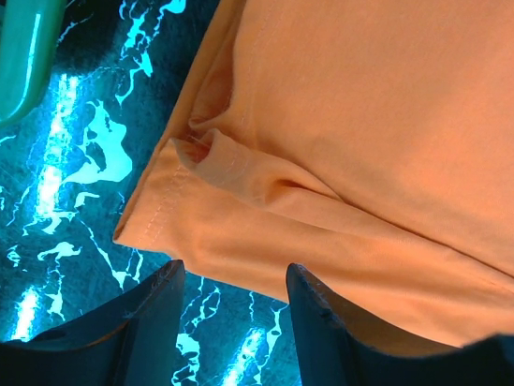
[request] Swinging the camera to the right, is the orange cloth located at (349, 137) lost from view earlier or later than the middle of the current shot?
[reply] later
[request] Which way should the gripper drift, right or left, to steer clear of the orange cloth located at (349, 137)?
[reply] left
